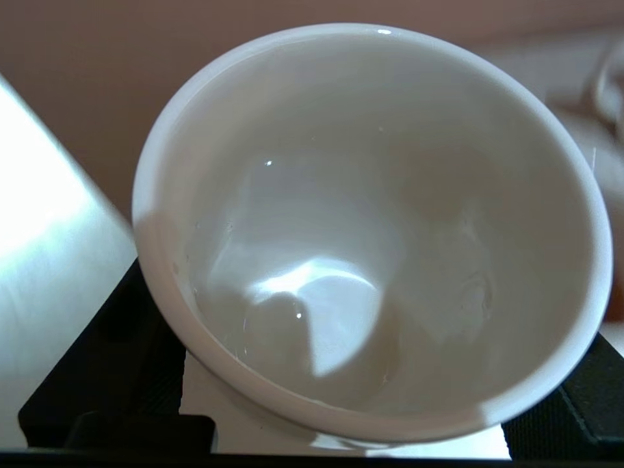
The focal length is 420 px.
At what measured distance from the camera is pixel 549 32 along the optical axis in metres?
0.392

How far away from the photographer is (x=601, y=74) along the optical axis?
358 millimetres

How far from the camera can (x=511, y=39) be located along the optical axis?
400 mm

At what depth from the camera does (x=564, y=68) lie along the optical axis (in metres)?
0.379

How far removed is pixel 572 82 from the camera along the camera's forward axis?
0.373m

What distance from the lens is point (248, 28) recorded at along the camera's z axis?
0.371 metres

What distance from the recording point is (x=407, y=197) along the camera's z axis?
12.9 cm

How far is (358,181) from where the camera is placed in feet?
0.428

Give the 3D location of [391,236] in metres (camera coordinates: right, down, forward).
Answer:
(0.026, 0.001, 0.140)

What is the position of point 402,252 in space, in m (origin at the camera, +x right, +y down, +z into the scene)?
(0.030, 0.006, 0.140)

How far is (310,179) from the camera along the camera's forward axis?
131 mm

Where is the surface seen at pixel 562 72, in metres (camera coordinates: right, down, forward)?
(0.220, -0.142, 0.379)
